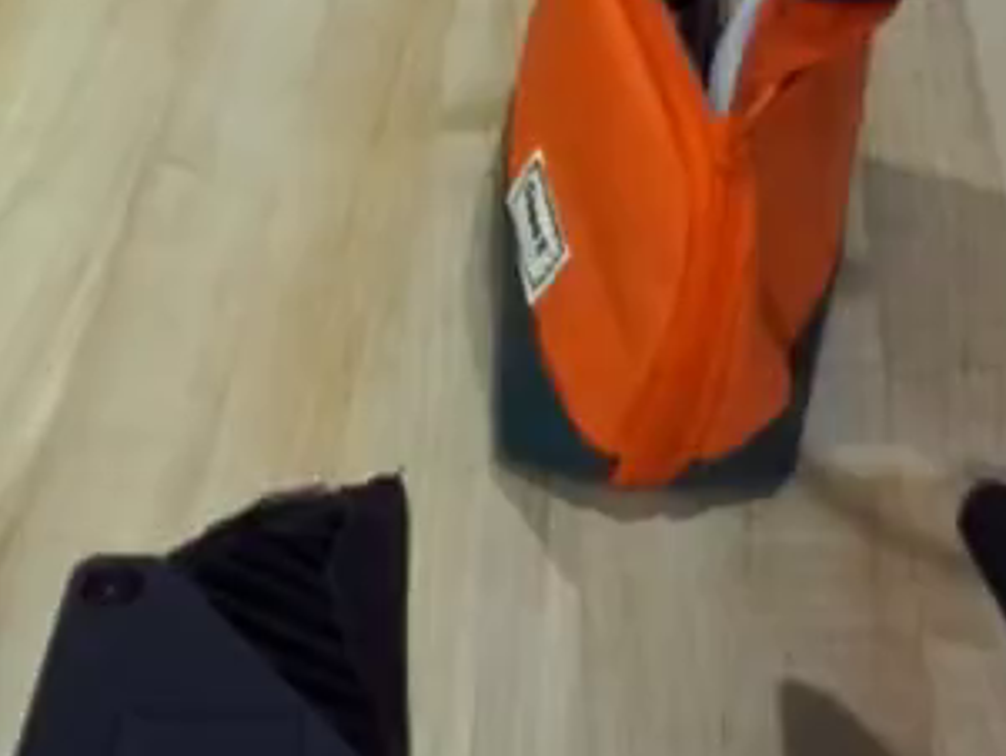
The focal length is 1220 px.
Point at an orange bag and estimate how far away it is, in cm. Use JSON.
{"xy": [670, 202], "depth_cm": 26.8}
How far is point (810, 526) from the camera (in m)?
0.32
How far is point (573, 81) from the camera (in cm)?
30.1
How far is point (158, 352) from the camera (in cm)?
34.7
